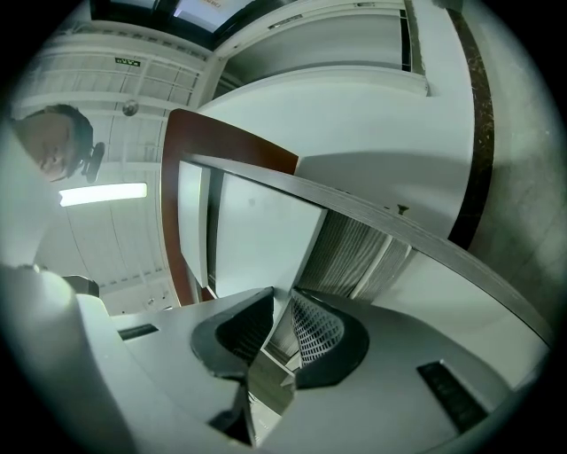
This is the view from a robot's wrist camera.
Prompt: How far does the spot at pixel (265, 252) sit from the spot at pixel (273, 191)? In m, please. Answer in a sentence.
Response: Measured point to point, the spot at pixel (273, 191) and the spot at pixel (265, 252) are 0.053 m apart.

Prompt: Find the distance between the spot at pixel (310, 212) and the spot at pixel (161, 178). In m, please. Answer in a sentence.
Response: Going straight from the spot at pixel (310, 212) to the spot at pixel (161, 178) covers 0.288 m.

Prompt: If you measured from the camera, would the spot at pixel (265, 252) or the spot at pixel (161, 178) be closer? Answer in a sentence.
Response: Of the spot at pixel (265, 252) and the spot at pixel (161, 178), nearest the camera position is the spot at pixel (265, 252).

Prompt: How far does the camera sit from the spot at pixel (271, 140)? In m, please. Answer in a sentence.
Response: Looking through the camera, the spot at pixel (271, 140) is about 0.587 m away.

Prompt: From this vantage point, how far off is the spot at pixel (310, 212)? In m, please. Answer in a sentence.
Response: The distance from the camera to the spot at pixel (310, 212) is 0.094 m.

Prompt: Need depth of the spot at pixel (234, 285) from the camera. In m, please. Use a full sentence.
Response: The distance from the camera to the spot at pixel (234, 285) comes out to 0.145 m.

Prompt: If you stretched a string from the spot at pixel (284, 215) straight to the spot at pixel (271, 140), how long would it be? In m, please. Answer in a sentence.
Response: From the spot at pixel (284, 215) to the spot at pixel (271, 140) it is 0.629 m.

